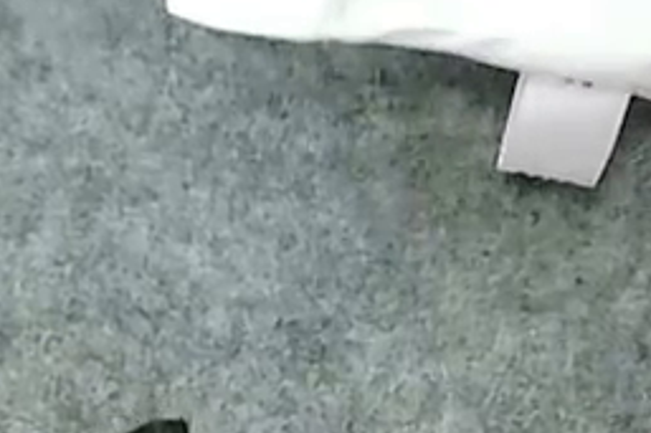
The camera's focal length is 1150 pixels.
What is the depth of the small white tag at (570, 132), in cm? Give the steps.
Physical size ≈ 1.4 cm
Endpoints: (509, 119), (613, 142)
Apparent size = √((613 - 509)² + (142 - 119)²) = 107 px
Depth = focal length × physical size / apparent size = 1150 × 1.4 / 107 = 15.0 cm
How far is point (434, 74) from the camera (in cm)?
16.4
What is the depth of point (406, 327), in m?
0.18
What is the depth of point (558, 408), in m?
0.18
